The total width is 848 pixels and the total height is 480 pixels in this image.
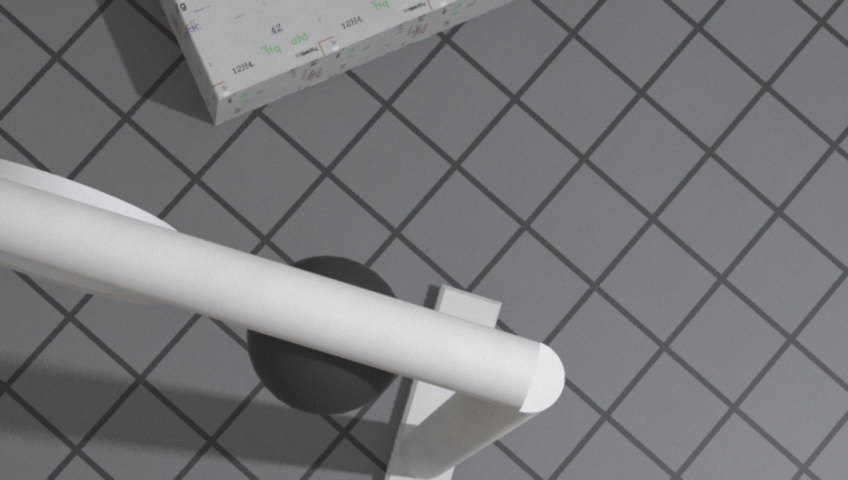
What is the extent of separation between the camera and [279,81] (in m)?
1.152

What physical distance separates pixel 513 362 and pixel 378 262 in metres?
0.362

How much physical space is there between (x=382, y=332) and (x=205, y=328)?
35.7 cm

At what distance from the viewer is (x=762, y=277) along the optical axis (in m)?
1.204

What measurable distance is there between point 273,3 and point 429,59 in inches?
3.89

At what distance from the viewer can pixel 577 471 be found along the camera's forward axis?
3.865ft

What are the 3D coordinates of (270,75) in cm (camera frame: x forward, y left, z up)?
(113.5, 7.1, 7.6)

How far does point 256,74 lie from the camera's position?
113.4 cm

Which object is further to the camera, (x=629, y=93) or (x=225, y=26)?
(x=629, y=93)

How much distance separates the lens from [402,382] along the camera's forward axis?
1.176m

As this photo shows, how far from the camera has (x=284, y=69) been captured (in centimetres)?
113.6

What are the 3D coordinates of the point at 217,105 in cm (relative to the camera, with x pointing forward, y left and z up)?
(114.3, 9.6, 6.3)

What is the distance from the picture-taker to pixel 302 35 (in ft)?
3.738

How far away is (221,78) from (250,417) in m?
0.163

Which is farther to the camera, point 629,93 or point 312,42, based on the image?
point 629,93

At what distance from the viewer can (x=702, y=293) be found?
1.199m

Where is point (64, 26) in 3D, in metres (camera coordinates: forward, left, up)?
(1.187, 0.174, 0.103)

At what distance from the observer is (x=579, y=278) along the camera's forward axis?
3.917 ft

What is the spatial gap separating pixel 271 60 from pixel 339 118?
7.0cm

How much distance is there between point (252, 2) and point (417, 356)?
14.00 inches
